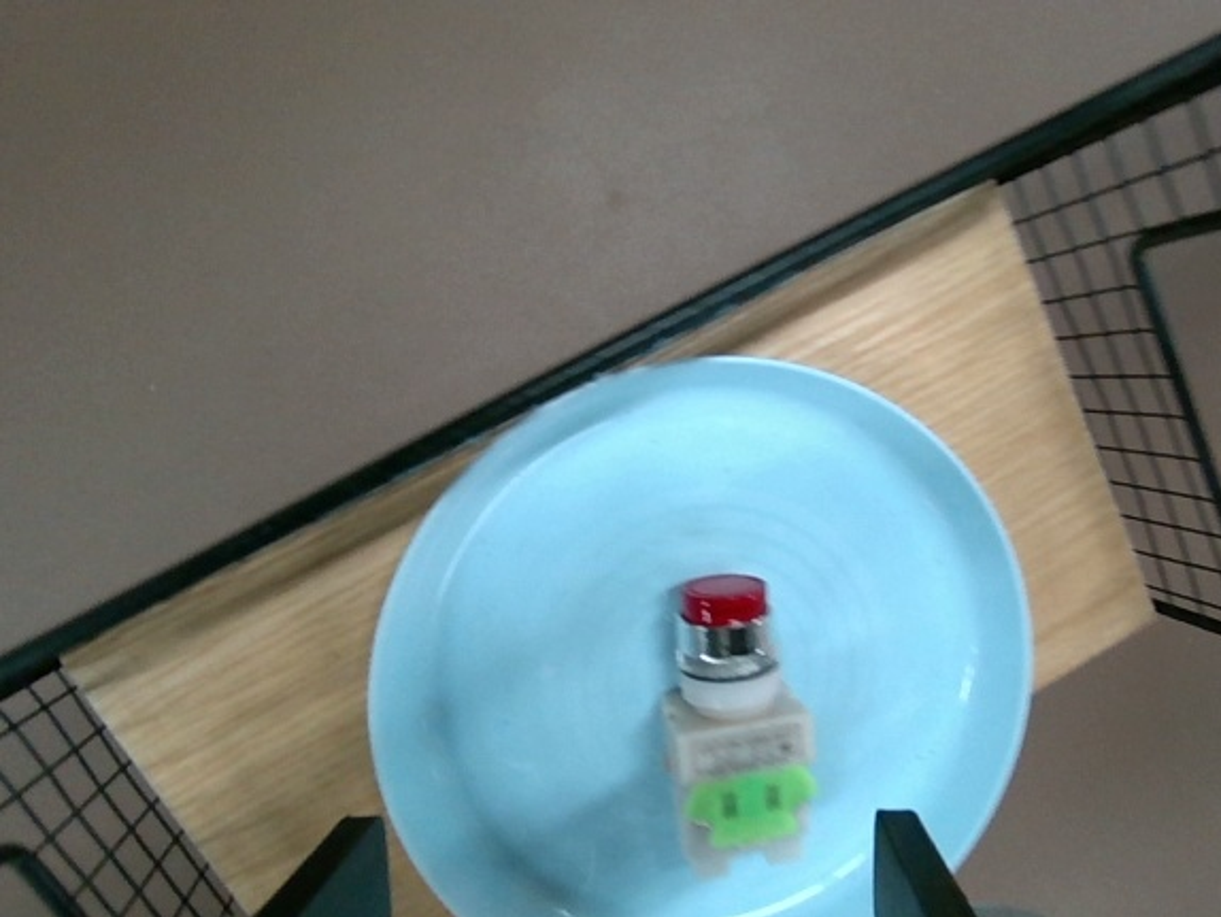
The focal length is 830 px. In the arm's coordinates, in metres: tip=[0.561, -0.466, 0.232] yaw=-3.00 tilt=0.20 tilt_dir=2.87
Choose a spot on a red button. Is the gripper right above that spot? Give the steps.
Red button: pixel (715, 601)
Where the gripper would land: (604, 695)
Error right in the picture ≈ 0.028 m
Error up in the picture ≈ 0.032 m
Picture right, in the arm's axes = (cos(yaw), sin(yaw)) = (cos(-3.00), sin(-3.00)) = (-0.990, -0.141)
Picture up, in the arm's axes = (-sin(yaw), cos(yaw)) = (0.141, -0.990)
Move = error right × picture right + error up × picture up = 0.028 × (-0.990, -0.141) + 0.032 × (0.141, -0.990) = (-0.023, -0.036) m
Target = tip + move = (0.561, -0.466) + (-0.023, -0.036) = (0.538, -0.502) m
Distance to move = √((-0.023)² + (-0.036)²) = 0.043 m
Lined up (within 0.02 m)? 0.043 ≥ 0.02, so no
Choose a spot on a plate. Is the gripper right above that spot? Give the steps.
Plate: pixel (522, 671)
Where the gripper would land: (604, 695)
Error right in the picture ≈ -0.023 m
Error up in the picture ≈ 0.009 m
Picture right, in the arm's axes = (cos(yaw), sin(yaw)) = (cos(-3.00), sin(-3.00)) = (-0.990, -0.141)
Picture up, in the arm's axes = (-sin(yaw), cos(yaw)) = (0.141, -0.990)
Move = error right × picture right + error up × picture up = -0.023 × (-0.990, -0.141) + 0.009 × (0.141, -0.990) = (0.024, -0.006) m
Target = tip + move = (0.561, -0.466) + (0.024, -0.006) = (0.585, -0.472) m
Distance to move = √(0.024² + (-0.006)²) = 0.025 m
Lined up (within 0.02 m)? 0.025 ≥ 0.02, so no
